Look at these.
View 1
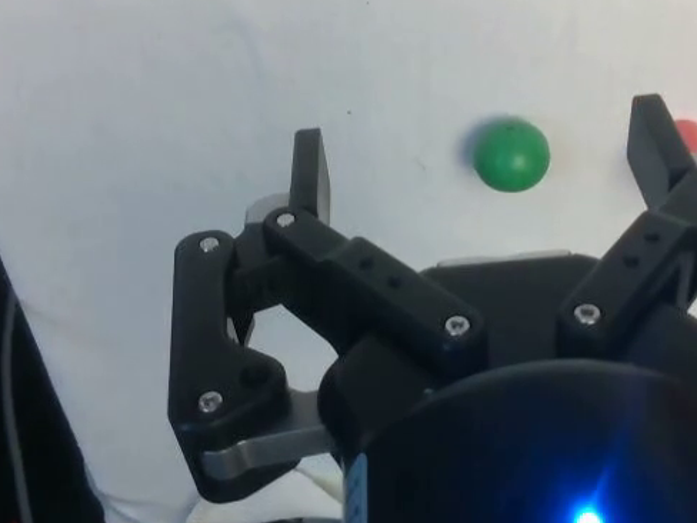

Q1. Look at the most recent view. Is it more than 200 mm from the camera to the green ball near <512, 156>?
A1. Yes

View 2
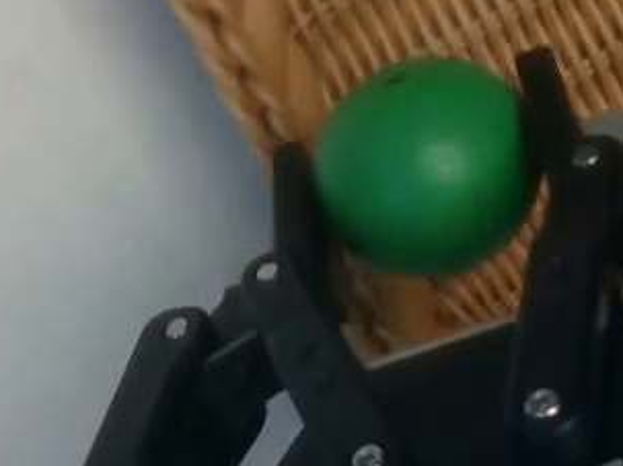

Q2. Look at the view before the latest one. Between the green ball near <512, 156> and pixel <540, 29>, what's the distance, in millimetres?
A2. 71 mm

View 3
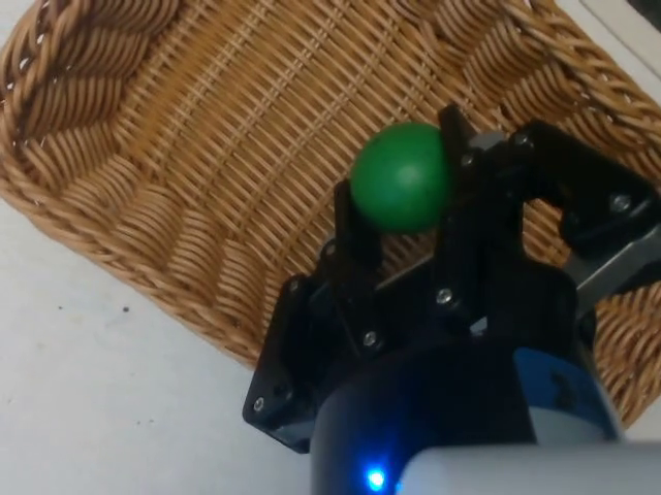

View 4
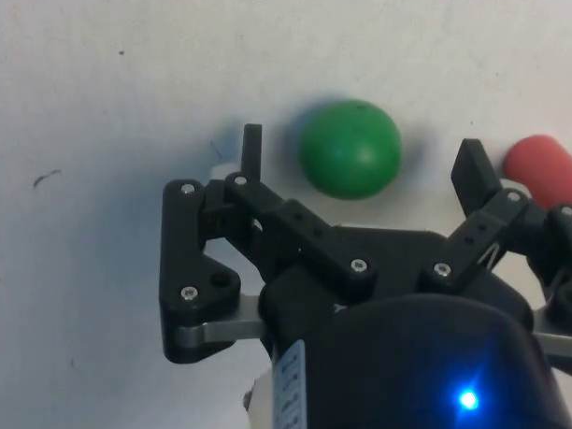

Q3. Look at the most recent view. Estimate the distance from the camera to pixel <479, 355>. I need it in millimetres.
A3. 109 mm

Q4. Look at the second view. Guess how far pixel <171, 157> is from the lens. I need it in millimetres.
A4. 367 mm

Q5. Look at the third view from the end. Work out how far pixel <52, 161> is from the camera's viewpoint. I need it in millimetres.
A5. 360 mm

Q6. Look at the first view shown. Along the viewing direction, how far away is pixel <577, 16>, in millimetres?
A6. 472 mm

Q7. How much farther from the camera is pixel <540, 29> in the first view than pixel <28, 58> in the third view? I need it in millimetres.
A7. 249 mm

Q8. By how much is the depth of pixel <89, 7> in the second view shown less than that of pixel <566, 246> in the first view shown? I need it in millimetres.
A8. 224 mm

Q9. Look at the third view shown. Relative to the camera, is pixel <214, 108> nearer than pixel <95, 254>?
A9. No

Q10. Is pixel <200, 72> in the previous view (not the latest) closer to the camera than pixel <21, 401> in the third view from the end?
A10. Yes

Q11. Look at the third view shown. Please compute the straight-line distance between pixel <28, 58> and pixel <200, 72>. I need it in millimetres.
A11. 75 mm

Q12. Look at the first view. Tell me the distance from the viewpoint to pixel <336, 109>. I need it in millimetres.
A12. 524 mm

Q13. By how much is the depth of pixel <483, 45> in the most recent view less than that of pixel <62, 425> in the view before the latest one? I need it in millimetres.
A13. 87 mm

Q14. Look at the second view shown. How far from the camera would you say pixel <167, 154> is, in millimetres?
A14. 367 mm

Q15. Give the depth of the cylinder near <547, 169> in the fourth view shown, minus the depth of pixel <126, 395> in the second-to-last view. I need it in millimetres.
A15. -75 mm

